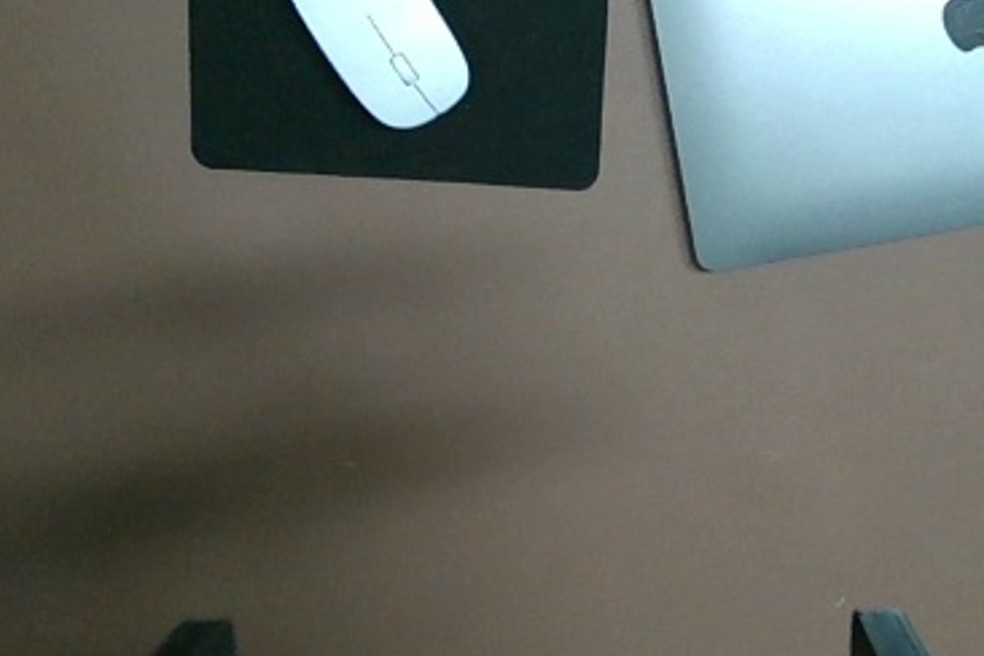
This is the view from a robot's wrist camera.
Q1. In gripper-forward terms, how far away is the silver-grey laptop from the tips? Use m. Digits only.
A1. 0.353

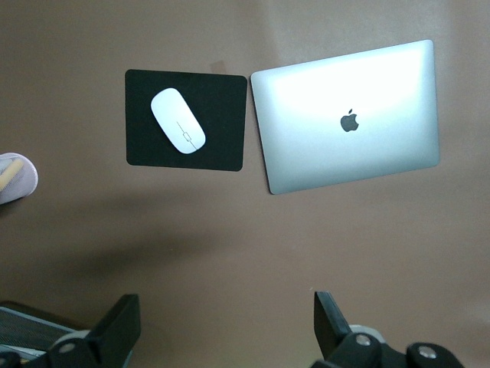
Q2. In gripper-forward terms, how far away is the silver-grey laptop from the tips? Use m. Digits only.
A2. 0.353

